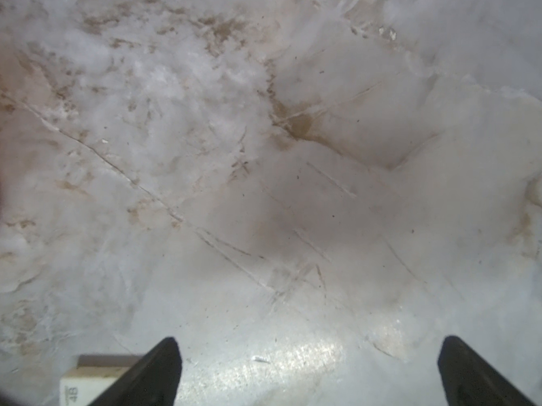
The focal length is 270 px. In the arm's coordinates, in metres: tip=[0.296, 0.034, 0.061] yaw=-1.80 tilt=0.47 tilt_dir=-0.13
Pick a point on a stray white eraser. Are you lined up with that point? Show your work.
Stray white eraser: at (83, 382)
Going straight down, the gripper lands at: (318, 301)
Gap right in the image ≈ -0.118 m
Gap up in the image ≈ -0.038 m
Image right, in the arm's axes = (cos(yaw), sin(yaw)) = (cos(-1.80), sin(-1.80)) = (-0.227, -0.974)
Image up, in the arm's axes = (-sin(yaw), cos(yaw)) = (0.974, -0.227)
Move = gap right * image right + gap up * image up = -0.118 * (-0.227, -0.974) + (-0.038) * (0.974, -0.227) = (-0.010, 0.124) m
New position = tip + move = (0.296, 0.034) + (-0.010, 0.124) = (0.286, 0.158) m
Distance to move = sqrt((-0.010)^2 + 0.124^2) = 0.124 m
Lined up (within 0.02 m)? 0.124 >= 0.02, so no
